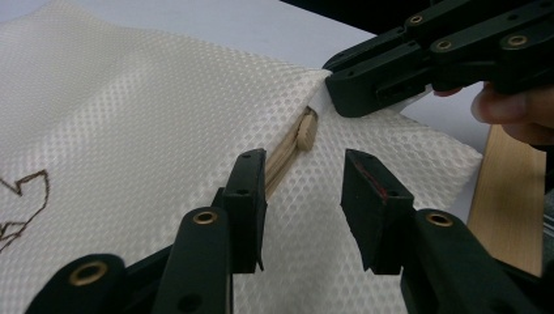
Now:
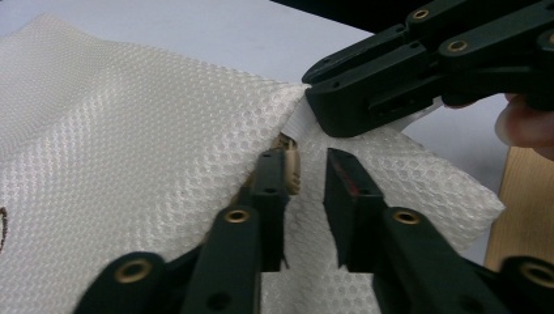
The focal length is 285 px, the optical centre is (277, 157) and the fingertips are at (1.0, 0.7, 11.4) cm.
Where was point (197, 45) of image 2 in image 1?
[209, 35]
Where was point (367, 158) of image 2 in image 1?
[377, 138]
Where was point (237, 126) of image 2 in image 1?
[267, 105]
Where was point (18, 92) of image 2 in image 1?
[39, 71]
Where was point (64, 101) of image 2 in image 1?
[90, 81]
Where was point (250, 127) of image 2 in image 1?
[278, 106]
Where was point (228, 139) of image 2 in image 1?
[260, 116]
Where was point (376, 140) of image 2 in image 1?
[381, 119]
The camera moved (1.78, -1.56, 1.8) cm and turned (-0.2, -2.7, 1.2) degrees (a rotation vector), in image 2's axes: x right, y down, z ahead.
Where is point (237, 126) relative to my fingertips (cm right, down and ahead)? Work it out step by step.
Match in image 1: (267, 105)
Lens distortion: small
Corrected for the turn = (267, 105) rotated by (0.2, 2.7, -1.2) degrees = (279, 104)
Shift in x = 279 - 237 = 42 px
Pixels from centre = 279 - 277 = 2 px
Depth = (focal length × move right - pixels from centre × move ahead) / shift = (285 × 1.78 - 2 × 1.8) / 42 = (507.3 - 3.6) / 42 = 503.7 / 42 = 12.0 cm
Right of the camera = (x - centre x) × depth / focal length = (237 - 277) × 12.0 / 285 = -1.7 cm
Down from the camera = (y - centre y) × depth / focal length = (126 - 157) × 12.0 / 285 = -1.3 cm
From the fingertips = (right, down, depth) - fingertips = (-1.7, -1.3, 12.0) - (1.0, 0.7, 11.4) = (-2.7, -2.0, 0.6) cm
Between the fingers? maybe
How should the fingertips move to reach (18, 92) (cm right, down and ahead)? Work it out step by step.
Match in image 1: (39, 71)
Lens distortion: small
Corrected for the turn = (39, 71) rotated by (0.2, 2.7, -1.2) degrees = (59, 78)
Shift in x = 59 - 18 = 41 px
Pixels from centre = 59 - 277 = -218 px
Depth = (focal length × move right - pixels from centre × move ahead) / shift = (285 × 1.78 - (-218) × 1.8) / 41 = (507.3 - (-392.4)) / 41 = 899.7 / 41 = 21.9 cm
Right of the camera ≈ -20.1 cm
Down from the camera ≈ -5.1 cm
From the fingertips = (right, down, depth) - fingertips = (-20.1, -5.1, 21.9) - (1.0, 0.7, 11.4) = (-21.1, -5.8, 10.5) cm
Between the fingers? no
